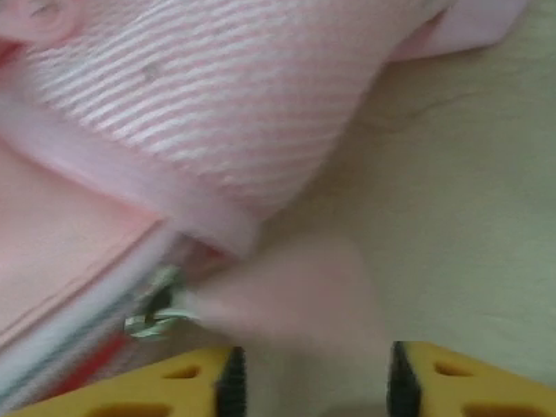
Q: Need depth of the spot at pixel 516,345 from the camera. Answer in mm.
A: Looks like 181 millimeters.
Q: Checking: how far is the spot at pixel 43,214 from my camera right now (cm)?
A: Approximately 11.5 centimeters.
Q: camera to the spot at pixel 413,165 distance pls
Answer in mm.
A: Estimated at 215 millimeters.
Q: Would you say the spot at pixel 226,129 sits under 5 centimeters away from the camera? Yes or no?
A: No
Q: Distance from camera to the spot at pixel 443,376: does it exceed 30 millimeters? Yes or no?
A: Yes
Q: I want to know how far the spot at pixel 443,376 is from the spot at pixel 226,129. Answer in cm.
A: Somewhere around 5.9 centimeters.
